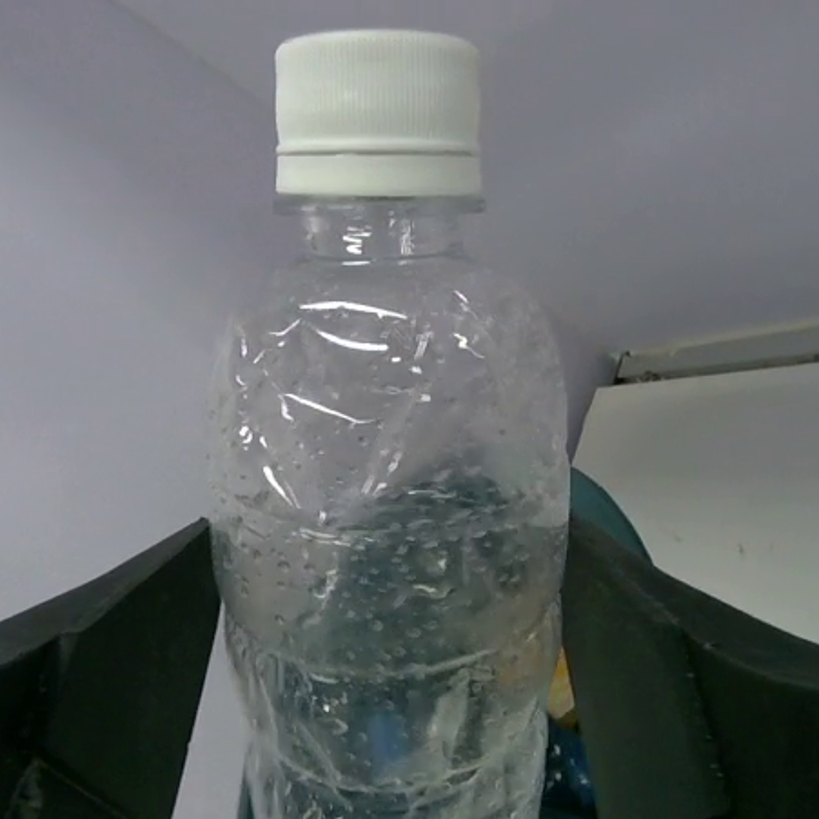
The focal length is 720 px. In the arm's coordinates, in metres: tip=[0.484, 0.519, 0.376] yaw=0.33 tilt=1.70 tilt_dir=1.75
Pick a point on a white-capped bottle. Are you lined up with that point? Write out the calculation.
White-capped bottle: pixel (385, 545)
Where the gripper would land if lowered vertically: right of the picture
Gap right in the picture ≈ 0.020 m, ignoring height (the point only appears left of the landing spot because of the viewpoint)
Gap up in the picture ≈ -0.028 m
Picture right, in the arm's axes = (cos(yaw), sin(yaw)) = (cos(0.33), sin(0.33)) = (0.946, 0.324)
Picture up, in the arm's axes = (-sin(yaw), cos(yaw)) = (-0.324, 0.946)
Move = gap right * picture right + gap up * picture up = 0.020 * (0.946, 0.324) + (-0.028) * (-0.324, 0.946) = (0.028, -0.020) m
Goal = tip + move = (0.484, 0.519) + (0.028, -0.020) = (0.512, 0.499) m
Distance to move = sqrt(0.028^2 + (-0.020)^2) = 0.034 m
Lined up (within 0.02 m)? 0.034 >= 0.02, so no
